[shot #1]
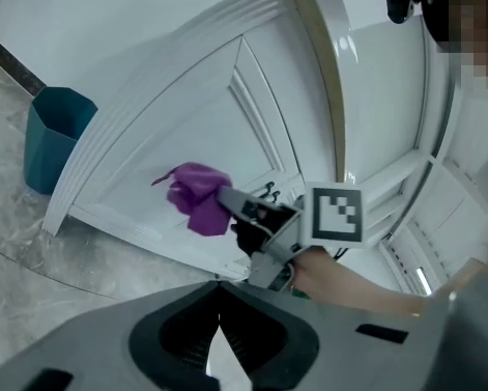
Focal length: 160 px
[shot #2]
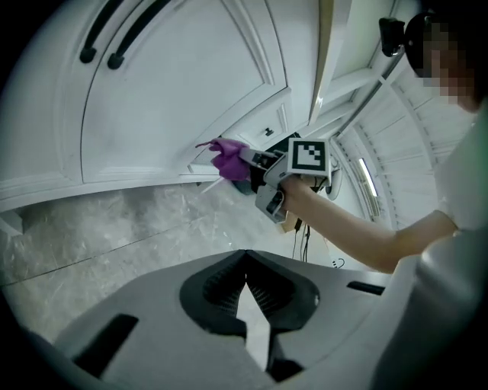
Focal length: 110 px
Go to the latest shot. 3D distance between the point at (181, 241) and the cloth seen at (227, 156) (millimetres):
457
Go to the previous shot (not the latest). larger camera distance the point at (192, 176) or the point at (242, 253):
point at (242, 253)
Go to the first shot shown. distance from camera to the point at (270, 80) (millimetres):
203
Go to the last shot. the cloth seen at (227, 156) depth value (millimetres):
271
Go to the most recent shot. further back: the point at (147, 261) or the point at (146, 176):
point at (147, 261)
